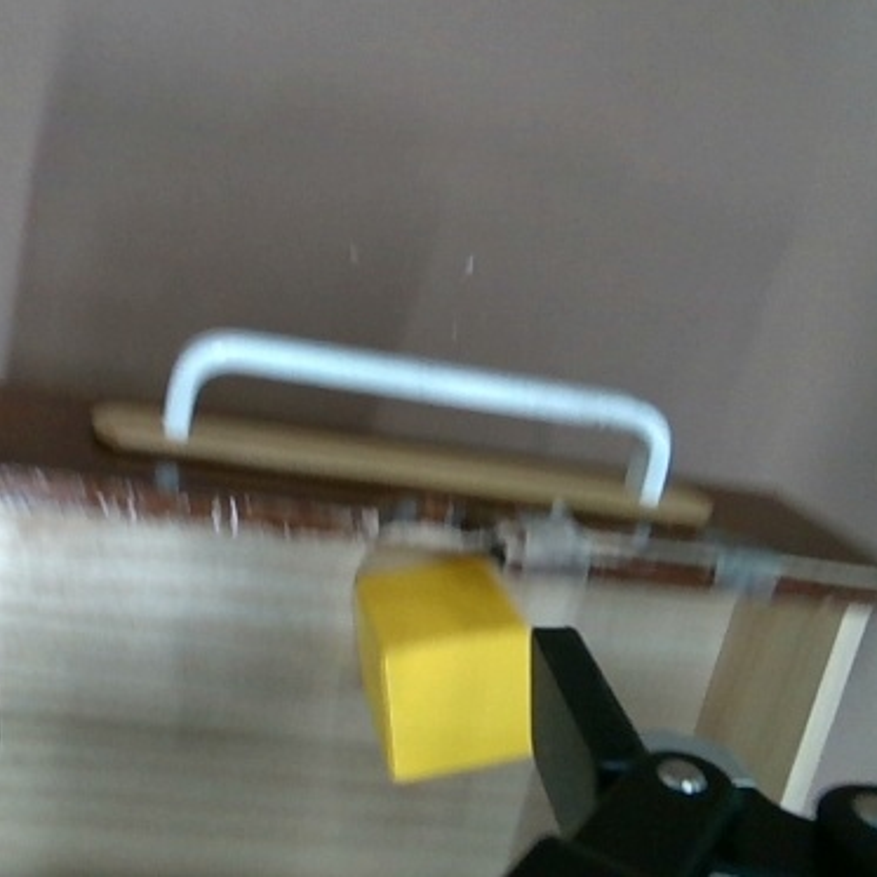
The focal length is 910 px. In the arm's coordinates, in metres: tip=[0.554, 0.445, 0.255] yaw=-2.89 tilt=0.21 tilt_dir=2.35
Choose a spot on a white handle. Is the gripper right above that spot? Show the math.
White handle: at (229, 349)
Going straight down, the gripper lands at: (233, 284)
Gap right in the picture: about -0.004 m
Gap up in the picture: about 0.017 m (as if seen from straight overhead; perspective puts the point's pixel below the landing spot)
Picture right, in the arm's axes = (cos(yaw), sin(yaw)) = (cos(-2.89), sin(-2.89)) = (-0.969, -0.249)
Picture up, in the arm's axes = (-sin(yaw), cos(yaw)) = (0.249, -0.969)
Move = gap right * picture right + gap up * picture up = -0.004 * (-0.969, -0.249) + 0.017 * (0.249, -0.969) = (0.008, -0.015) m
Goal = tip + move = (0.554, 0.445) + (0.008, -0.015) = (0.562, 0.430) m
Distance to move = sqrt(0.008^2 + (-0.015)^2) = 0.017 m
Lined up (within 0.02 m)? 0.017 < 0.02, so yes
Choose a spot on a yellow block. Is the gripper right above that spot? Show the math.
Yellow block: at (443, 636)
Going straight down, the gripper lands at: (233, 284)
Gap right in the picture: about 0.058 m
Gap up in the picture: about -0.073 m
Picture right, in the arm's axes = (cos(yaw), sin(yaw)) = (cos(-2.89), sin(-2.89)) = (-0.969, -0.249)
Picture up, in the arm's axes = (-sin(yaw), cos(yaw)) = (0.249, -0.969)
Move = gap right * picture right + gap up * picture up = 0.058 * (-0.969, -0.249) + (-0.073) * (0.249, -0.969) = (-0.074, 0.056) m
Goal = tip + move = (0.554, 0.445) + (-0.074, 0.056) = (0.480, 0.501) m
Distance to move = sqrt((-0.074)^2 + 0.056^2) = 0.093 m
Lined up (within 0.02 m)? 0.093 >= 0.02, so no
